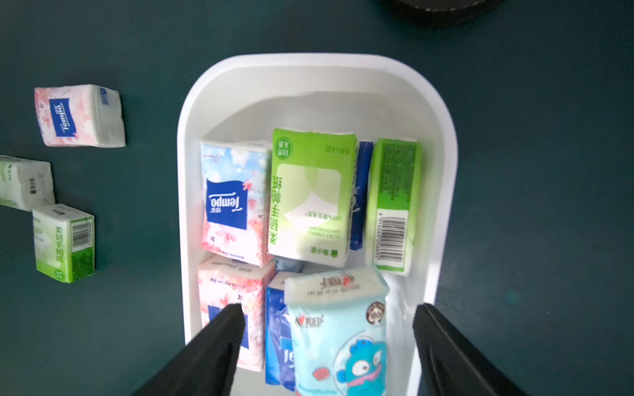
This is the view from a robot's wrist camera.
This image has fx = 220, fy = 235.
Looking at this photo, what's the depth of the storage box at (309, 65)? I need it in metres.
0.126 m
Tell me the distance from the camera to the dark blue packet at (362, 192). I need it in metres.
0.144 m
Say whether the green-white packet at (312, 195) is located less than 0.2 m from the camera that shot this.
yes
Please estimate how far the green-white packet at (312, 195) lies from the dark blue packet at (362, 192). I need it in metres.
0.033 m
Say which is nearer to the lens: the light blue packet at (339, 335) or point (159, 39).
the light blue packet at (339, 335)
